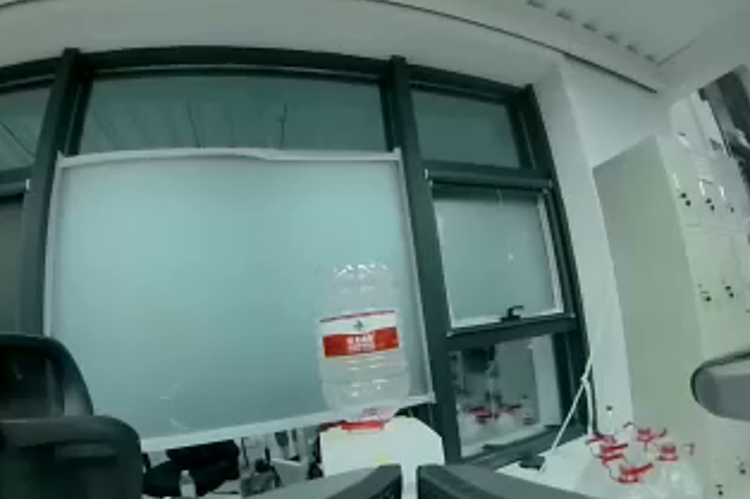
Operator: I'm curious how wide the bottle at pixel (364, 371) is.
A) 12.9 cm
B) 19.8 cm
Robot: B
